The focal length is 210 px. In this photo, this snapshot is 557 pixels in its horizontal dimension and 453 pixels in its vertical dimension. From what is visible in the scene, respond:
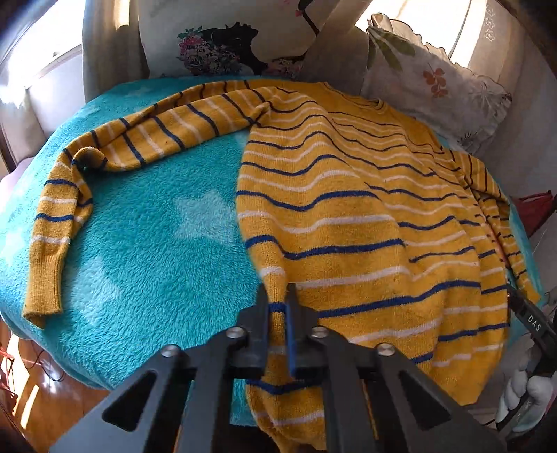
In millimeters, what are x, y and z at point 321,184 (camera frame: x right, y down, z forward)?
(34, -37, 157)

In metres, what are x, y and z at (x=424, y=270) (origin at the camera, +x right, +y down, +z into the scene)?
(0.119, 0.029, 0.141)

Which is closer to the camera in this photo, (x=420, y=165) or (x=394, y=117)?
(x=420, y=165)

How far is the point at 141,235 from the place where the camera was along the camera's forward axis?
0.133 m

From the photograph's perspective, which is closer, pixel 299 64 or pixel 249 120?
pixel 249 120

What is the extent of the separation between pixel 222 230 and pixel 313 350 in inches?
4.02

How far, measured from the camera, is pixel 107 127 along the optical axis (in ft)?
0.525

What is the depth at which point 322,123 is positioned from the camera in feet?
0.652

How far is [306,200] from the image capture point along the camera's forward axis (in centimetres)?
15.9

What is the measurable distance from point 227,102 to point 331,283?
22.1 centimetres

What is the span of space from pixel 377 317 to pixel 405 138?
27.6 cm

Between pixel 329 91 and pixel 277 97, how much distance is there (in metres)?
0.162

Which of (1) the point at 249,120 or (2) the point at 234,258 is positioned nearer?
(2) the point at 234,258

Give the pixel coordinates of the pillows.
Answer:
[434, 80]

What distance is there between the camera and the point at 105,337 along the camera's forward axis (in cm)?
8.9

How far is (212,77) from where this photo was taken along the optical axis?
12.88 inches

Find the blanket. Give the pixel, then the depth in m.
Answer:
(146,244), 0.131 m

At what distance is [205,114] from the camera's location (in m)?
0.201

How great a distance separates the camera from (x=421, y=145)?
0.286 meters
